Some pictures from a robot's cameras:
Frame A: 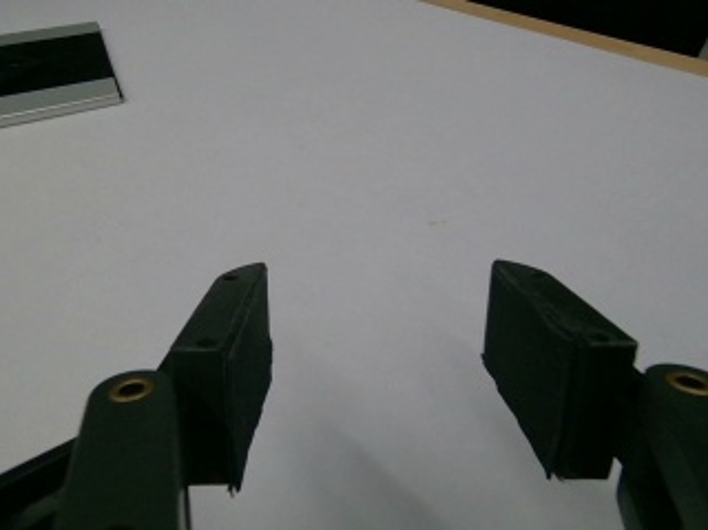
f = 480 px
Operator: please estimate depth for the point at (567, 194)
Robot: approximately 9.2 inches
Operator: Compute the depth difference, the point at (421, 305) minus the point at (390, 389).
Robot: approximately 1.0 inches
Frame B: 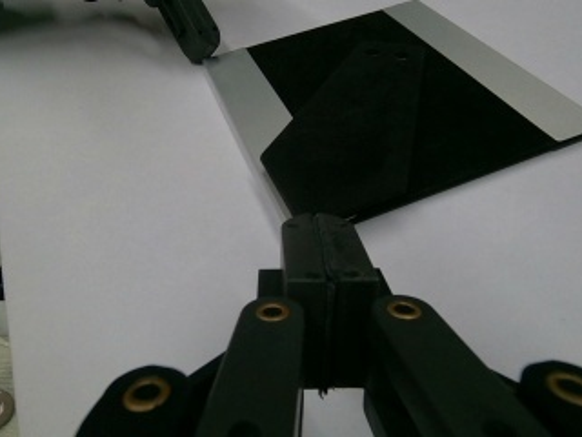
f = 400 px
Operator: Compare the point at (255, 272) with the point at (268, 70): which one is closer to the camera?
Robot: the point at (255, 272)
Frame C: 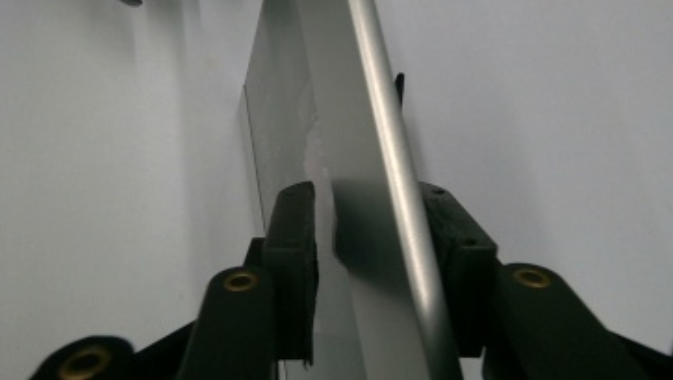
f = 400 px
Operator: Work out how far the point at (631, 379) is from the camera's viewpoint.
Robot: approximately 2.0 inches
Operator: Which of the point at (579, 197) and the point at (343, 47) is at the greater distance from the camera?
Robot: the point at (579, 197)
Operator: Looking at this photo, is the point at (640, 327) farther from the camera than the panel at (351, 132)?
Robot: yes
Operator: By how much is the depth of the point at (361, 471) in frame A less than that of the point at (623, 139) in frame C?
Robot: 4.7 inches
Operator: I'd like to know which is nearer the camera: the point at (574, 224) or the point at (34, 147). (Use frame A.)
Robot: the point at (574, 224)
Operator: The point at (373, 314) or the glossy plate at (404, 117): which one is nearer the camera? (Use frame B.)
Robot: the point at (373, 314)
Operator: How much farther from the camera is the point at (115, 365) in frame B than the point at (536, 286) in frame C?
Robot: 2.7 inches
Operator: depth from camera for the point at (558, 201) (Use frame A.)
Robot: approximately 9.0 inches
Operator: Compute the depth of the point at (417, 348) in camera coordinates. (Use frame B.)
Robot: approximately 2.4 inches
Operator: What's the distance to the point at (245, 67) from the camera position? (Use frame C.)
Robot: approximately 9.5 inches
